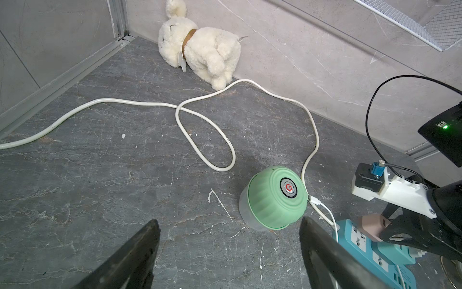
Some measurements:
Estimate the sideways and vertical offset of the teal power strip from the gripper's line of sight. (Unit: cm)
24.6 centimeters to the right; 23.1 centimeters down
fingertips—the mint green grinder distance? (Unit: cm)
14.9 centimeters
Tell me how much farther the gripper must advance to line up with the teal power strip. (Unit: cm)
13.8 centimeters
